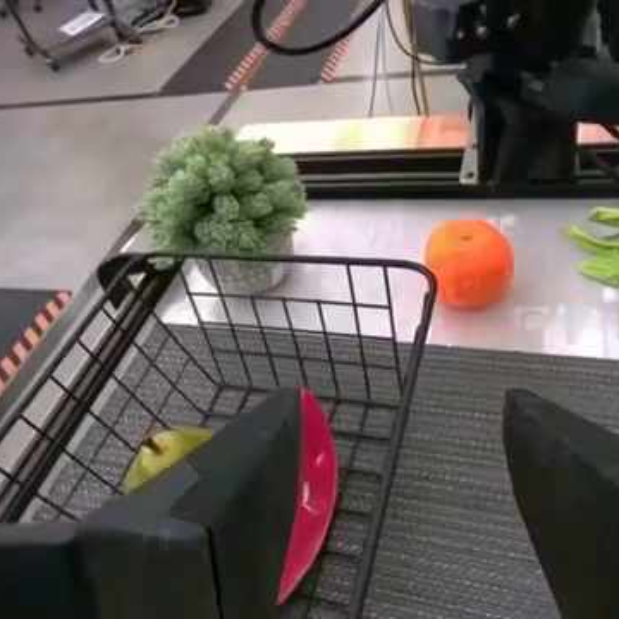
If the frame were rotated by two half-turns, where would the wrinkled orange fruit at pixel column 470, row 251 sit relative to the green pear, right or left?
right
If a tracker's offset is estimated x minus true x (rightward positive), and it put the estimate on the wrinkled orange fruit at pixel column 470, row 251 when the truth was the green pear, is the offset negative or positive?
positive
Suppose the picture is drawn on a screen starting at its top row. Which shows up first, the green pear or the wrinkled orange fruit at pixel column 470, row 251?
the wrinkled orange fruit
